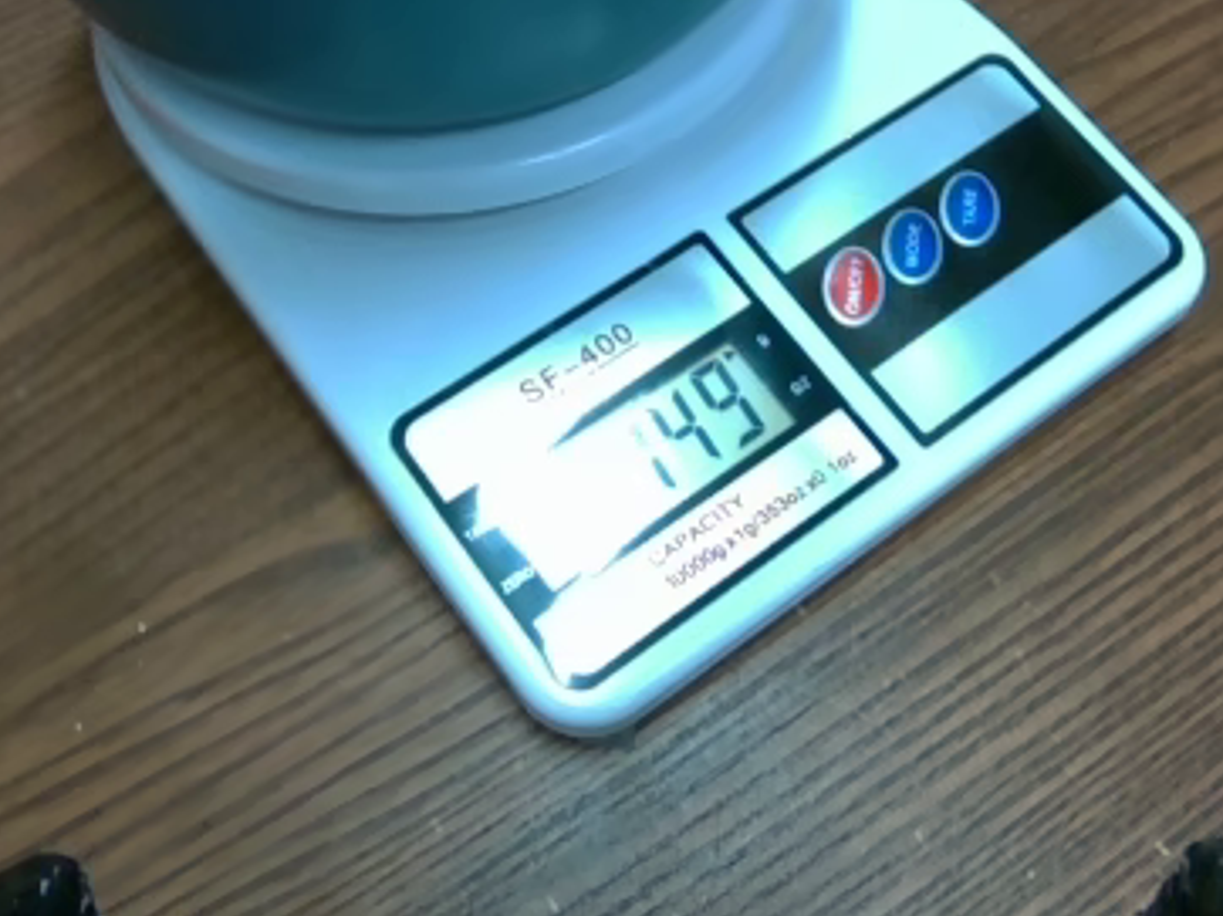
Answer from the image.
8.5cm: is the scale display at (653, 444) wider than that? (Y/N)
N.

